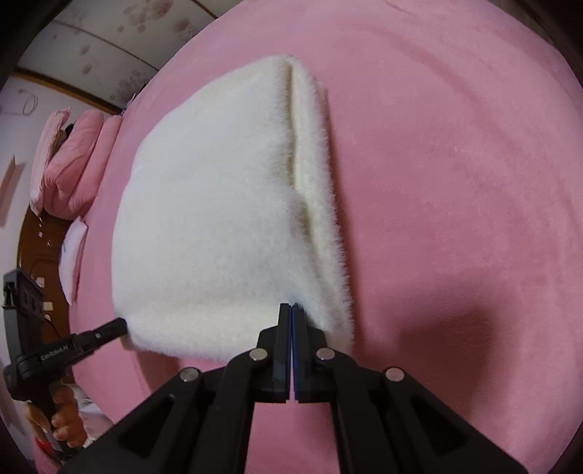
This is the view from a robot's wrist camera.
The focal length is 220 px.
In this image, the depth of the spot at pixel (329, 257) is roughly thirteen centimetres.
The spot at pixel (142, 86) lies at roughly one hundred twenty-four centimetres from the camera.
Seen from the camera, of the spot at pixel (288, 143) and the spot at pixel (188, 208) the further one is the spot at pixel (188, 208).
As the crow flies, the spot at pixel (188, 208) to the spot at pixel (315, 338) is fourteen centimetres.
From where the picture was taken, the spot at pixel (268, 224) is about thirteen centimetres away.
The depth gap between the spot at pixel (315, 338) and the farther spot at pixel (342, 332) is two centimetres.
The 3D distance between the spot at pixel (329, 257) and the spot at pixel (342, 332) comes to four centimetres.
